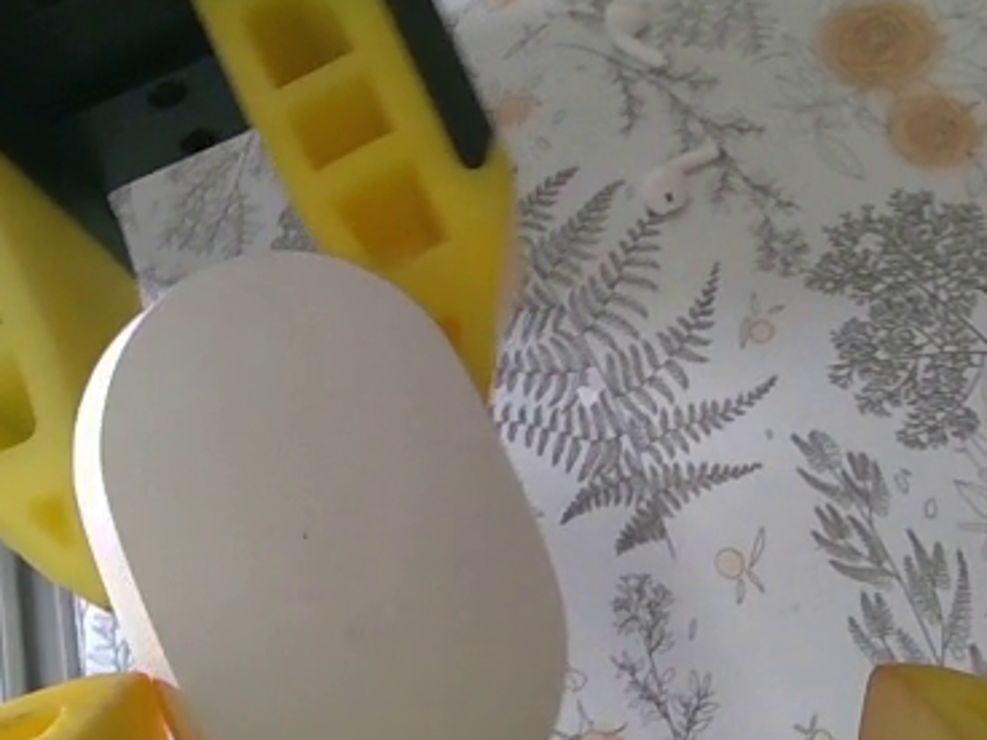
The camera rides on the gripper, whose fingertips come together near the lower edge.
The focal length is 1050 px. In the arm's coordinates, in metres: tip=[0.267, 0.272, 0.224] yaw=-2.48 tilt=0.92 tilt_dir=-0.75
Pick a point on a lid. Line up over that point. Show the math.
Lid: at (323, 553)
Where the gripper would land: (528, 728)
Error right in the picture: about -0.017 m
Error up in the picture: about 0.014 m
Picture right, in the arm's axes = (cos(yaw), sin(yaw)) = (cos(-2.48), sin(-2.48)) = (-0.789, -0.614)
Picture up, in the arm's axes = (-sin(yaw), cos(yaw)) = (0.614, -0.789)
Move = error right * picture right + error up * picture up = -0.017 * (-0.789, -0.614) + 0.014 * (0.614, -0.789) = (0.022, -0.001) m
Goal = tip + move = (0.267, 0.272) + (0.022, -0.001) = (0.289, 0.271) m
Length of the move = sqrt(0.022^2 + (-0.001)^2) = 0.022 m
Lined up before the move (within 0.02 m)? 0.022 >= 0.02, so no
